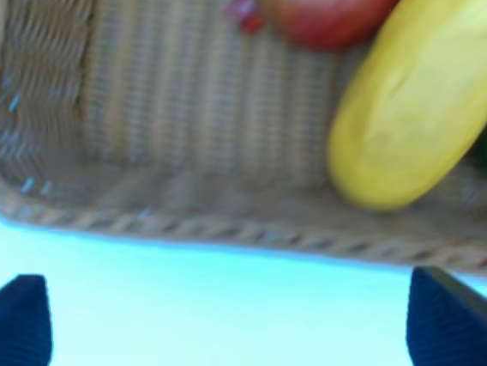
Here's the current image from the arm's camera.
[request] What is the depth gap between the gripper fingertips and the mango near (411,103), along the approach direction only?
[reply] 11.3 cm
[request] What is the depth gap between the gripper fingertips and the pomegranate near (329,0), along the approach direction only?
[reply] 15.2 cm
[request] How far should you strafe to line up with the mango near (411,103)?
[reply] 8.4 cm right
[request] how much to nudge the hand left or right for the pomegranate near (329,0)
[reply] 5.5 cm right
